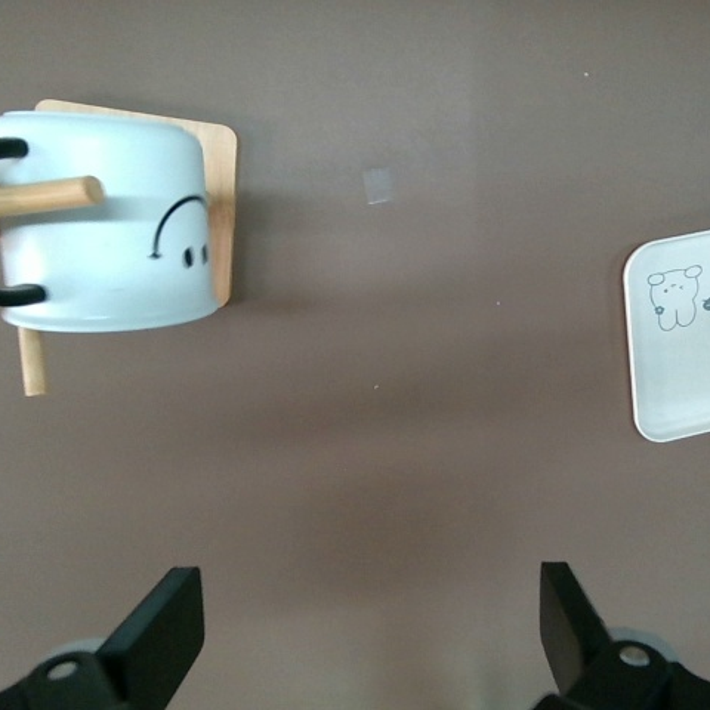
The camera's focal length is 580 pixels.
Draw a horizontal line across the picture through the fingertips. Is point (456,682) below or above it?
below
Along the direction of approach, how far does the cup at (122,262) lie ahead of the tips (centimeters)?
8.5
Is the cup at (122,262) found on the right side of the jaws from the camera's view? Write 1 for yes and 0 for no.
0
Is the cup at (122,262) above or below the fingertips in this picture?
above
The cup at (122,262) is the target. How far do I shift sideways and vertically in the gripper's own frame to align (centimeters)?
left: 11.2, then up: 9.7
